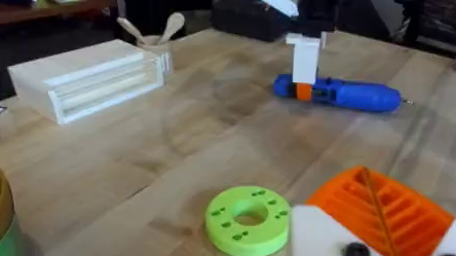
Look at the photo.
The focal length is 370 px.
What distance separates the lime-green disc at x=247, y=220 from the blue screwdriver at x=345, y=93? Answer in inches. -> 12.2
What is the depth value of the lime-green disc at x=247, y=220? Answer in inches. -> 15.7
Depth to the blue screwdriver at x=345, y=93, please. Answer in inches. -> 23.9
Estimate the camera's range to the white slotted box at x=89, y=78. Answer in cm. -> 56.4
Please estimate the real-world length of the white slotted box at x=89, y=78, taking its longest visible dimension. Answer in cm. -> 23.7
